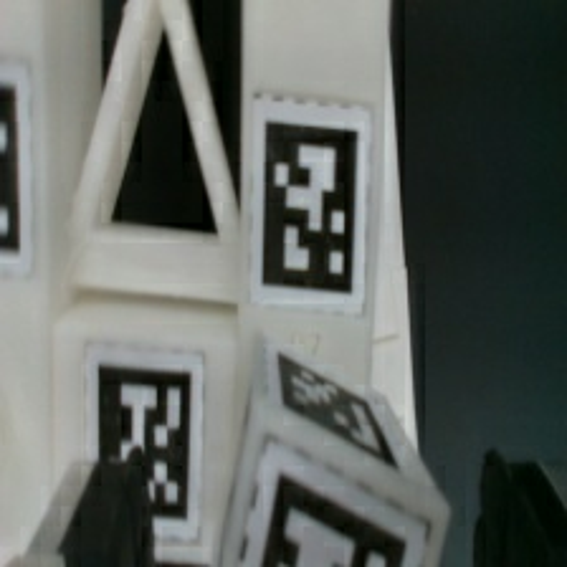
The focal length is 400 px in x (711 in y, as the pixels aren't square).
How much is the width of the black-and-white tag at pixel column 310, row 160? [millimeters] Edge to edge, the black-and-white tag at pixel column 310, row 160 spans 24 millimeters.
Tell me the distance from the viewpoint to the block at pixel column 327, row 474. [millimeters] The range from the camera to the block at pixel column 327, row 474 is 59 millimeters.
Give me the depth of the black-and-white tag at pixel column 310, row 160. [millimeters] The estimated depth of the black-and-white tag at pixel column 310, row 160 from the camera is 86 millimeters.
